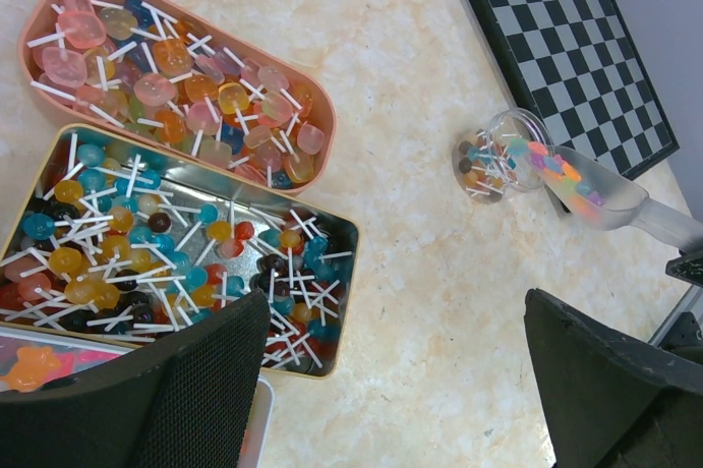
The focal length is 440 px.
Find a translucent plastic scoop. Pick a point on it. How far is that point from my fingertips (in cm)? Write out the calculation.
Where the fingertips would meet: at (396, 301), depth ≈ 14.9 cm
Translucent plastic scoop: at (606, 200), depth ≈ 38.2 cm
Forward = object depth - fingertip depth = 38.2 - 14.9 = 23.3 cm
Right of the fingertips ≈ 18.3 cm
Down from the fingertips ≈ -5.7 cm
Distance = √(forward² + right² + down²) = √(23.3² + 18.3² + (-5.7)²) = 30.2 cm
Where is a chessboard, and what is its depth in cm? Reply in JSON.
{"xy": [562, 46], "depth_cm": 57.4}
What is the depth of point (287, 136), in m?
0.333
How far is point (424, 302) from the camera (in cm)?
40.3
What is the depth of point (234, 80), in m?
0.309
